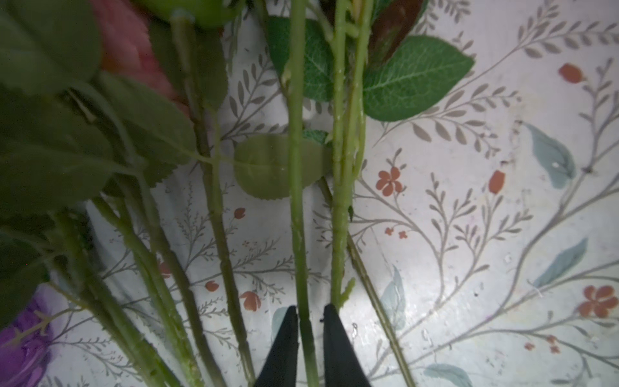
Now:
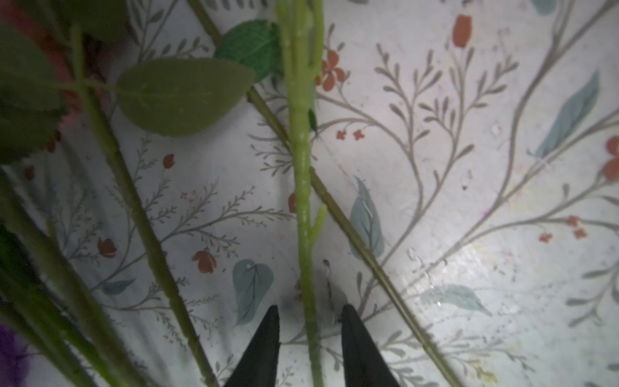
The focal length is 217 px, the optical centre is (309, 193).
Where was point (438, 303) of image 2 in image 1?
[438, 377]
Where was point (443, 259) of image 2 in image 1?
[449, 344]
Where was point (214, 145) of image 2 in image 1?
[282, 211]
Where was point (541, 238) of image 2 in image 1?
[526, 346]
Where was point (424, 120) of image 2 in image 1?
[455, 237]
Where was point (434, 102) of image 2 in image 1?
[466, 226]
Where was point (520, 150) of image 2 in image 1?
[522, 278]
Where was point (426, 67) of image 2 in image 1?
[465, 200]
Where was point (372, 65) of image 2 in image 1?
[424, 187]
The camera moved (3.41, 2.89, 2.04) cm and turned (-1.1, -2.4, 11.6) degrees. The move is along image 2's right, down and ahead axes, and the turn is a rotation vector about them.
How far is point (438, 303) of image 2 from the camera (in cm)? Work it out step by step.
Same point in image 1: (438, 377)
Lens distortion: small, but non-square pixels can throw off triangulation
Depth by eye ≈ 9.1 cm
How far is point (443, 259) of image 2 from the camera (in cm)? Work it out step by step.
Same point in image 1: (449, 344)
Lens distortion: small, but non-square pixels can throw off triangulation
Depth by eye ≈ 8.8 cm
